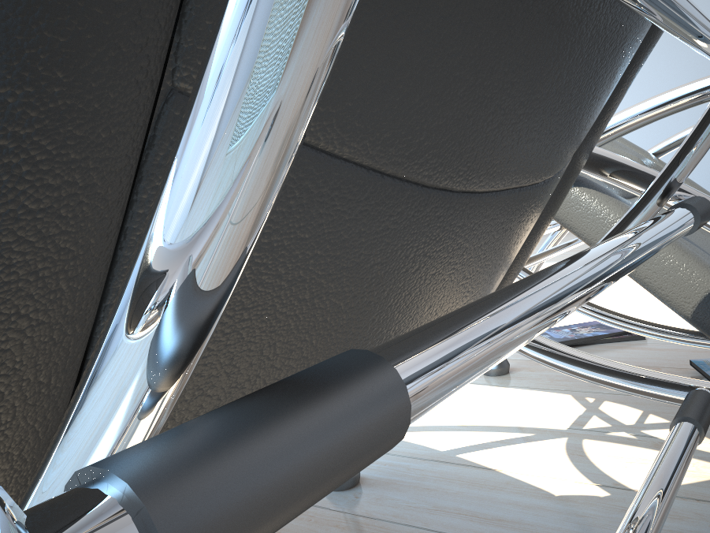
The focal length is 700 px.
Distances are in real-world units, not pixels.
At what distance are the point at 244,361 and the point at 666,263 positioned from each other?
0.81 metres

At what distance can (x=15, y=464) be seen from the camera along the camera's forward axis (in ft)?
0.94

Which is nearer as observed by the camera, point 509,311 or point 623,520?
point 509,311

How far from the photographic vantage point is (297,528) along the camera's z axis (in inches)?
46.9

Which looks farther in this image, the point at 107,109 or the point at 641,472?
the point at 641,472

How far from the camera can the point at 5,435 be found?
271 mm

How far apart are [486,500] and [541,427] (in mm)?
359

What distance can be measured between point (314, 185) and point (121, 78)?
0.35 feet

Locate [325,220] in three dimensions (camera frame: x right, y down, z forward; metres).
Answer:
(-0.01, -0.02, 0.32)

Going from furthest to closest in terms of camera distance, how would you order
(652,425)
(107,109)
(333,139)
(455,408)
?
(455,408)
(652,425)
(333,139)
(107,109)

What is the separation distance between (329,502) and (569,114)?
3.30 ft

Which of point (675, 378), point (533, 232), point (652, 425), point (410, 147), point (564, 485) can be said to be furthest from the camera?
point (652, 425)

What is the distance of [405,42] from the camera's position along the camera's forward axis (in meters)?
0.29

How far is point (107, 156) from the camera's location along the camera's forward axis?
0.23 metres

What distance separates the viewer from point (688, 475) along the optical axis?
1.22 m

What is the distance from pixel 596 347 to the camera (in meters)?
2.12

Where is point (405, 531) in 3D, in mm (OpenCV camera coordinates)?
(82, 432, 1138)

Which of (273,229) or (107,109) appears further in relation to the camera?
(273,229)

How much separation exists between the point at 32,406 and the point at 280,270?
0.12 metres

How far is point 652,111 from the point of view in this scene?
923mm

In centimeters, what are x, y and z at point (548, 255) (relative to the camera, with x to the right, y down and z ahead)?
(35, -2, 126)

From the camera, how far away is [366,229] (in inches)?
13.5

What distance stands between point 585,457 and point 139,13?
1.32m
